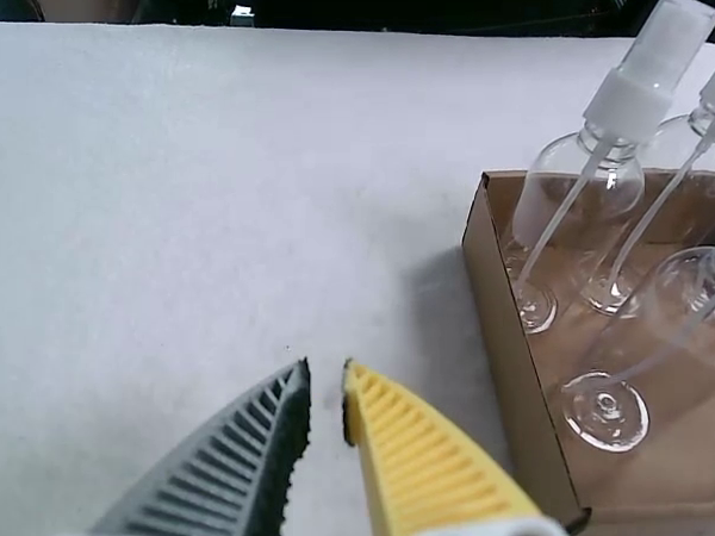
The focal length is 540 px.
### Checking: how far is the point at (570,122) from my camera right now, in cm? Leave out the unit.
37.1

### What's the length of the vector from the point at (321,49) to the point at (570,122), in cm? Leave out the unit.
18.8

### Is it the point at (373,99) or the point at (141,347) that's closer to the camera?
point at (141,347)

